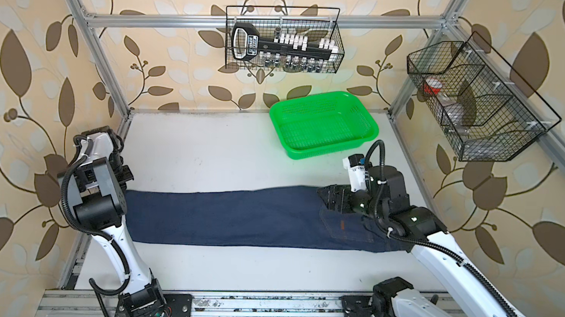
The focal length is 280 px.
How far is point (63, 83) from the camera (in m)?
0.860
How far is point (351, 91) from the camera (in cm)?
119.4
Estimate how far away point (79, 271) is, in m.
0.835
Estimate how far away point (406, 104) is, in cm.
120.0
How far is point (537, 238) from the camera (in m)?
0.665
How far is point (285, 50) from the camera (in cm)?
86.3
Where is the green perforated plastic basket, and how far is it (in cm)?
(309, 125), 117.4 cm
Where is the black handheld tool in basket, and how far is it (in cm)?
(246, 44), 86.7 cm
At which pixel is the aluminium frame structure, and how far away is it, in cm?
(88, 22), 93.2 cm
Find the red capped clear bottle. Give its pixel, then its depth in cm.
(433, 86), 82.3 cm
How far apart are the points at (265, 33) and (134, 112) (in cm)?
71.0
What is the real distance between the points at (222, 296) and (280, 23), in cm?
84.9
